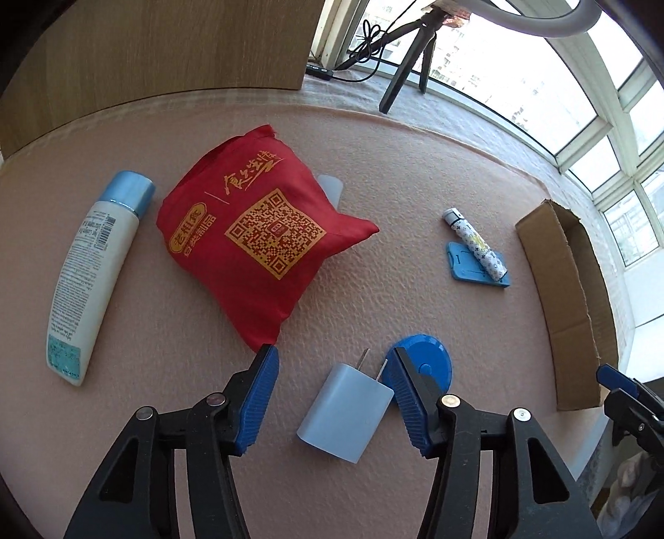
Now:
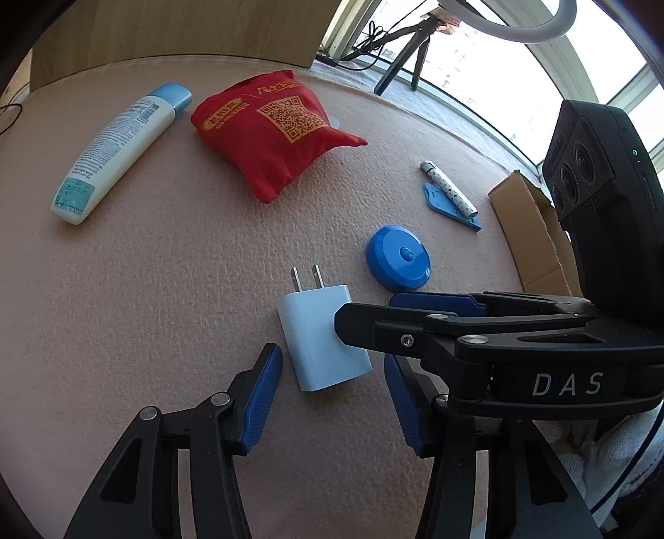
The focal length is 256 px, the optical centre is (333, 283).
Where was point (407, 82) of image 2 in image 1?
[415, 85]
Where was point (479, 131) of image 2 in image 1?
[495, 130]
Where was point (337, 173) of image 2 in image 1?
[345, 266]
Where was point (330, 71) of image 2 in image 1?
[325, 89]
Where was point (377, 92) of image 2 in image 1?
[382, 110]
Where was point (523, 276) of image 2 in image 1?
[550, 324]
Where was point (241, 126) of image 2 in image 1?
[211, 260]
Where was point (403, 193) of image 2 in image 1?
[423, 269]
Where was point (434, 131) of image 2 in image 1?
[452, 151]
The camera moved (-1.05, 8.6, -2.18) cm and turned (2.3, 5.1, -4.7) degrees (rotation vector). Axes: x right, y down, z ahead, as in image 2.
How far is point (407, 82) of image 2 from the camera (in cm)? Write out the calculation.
Match in image 1: (415, 85)
Lens distortion: too large to triangulate
Estimated depth ≈ 41.7 cm
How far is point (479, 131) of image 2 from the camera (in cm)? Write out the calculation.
Match in image 1: (495, 130)
Lens distortion: too large to triangulate
Estimated depth ≈ 51.6 cm
